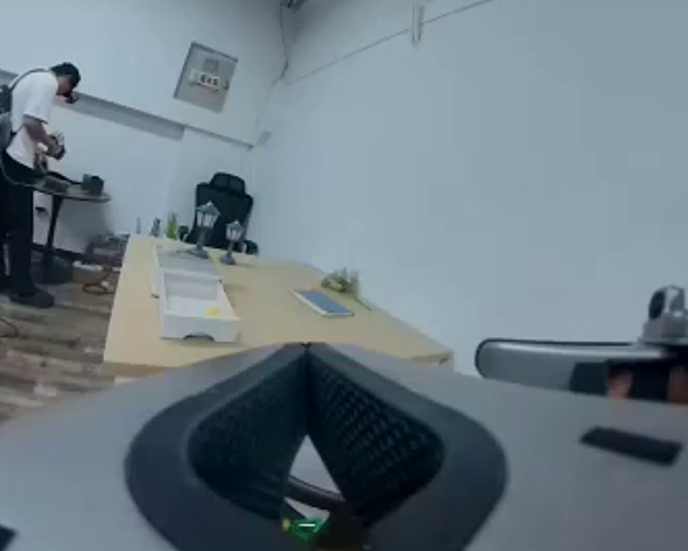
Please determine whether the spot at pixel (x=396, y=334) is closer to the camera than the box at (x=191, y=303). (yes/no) no
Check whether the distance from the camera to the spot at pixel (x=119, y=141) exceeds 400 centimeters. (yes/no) no
